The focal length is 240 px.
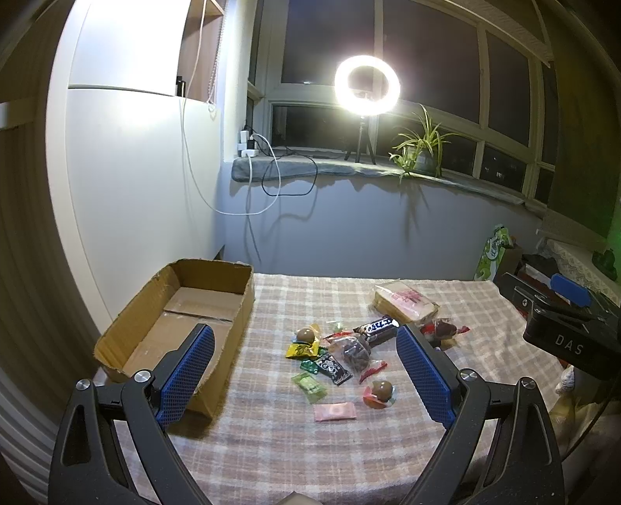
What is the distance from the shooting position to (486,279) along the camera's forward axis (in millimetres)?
870

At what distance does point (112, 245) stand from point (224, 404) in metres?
0.301

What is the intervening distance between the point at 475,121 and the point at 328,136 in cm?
118.8

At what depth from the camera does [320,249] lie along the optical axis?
36.25 inches

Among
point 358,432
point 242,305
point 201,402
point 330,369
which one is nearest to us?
point 201,402

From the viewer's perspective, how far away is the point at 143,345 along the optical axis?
0.910 feet

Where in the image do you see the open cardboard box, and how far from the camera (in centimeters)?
(181,312), 35.6 centimeters

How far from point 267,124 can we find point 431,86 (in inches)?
47.15

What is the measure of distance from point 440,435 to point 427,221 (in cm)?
81.3

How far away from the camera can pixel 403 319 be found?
1.188 feet

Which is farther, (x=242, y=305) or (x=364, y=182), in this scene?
(x=364, y=182)

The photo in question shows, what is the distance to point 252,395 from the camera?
24.7 cm

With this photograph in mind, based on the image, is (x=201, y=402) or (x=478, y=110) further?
(x=478, y=110)

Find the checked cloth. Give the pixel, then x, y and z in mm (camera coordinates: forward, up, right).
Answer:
[290,447], at (190, -205, -20)

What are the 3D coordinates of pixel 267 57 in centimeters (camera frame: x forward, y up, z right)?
(113.7, 124.8, -26.5)

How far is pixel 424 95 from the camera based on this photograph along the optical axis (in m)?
1.271

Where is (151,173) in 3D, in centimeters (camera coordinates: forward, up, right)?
(38.4, 16.2, -31.7)

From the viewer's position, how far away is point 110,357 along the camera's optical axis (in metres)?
0.207

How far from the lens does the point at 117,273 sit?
309 mm
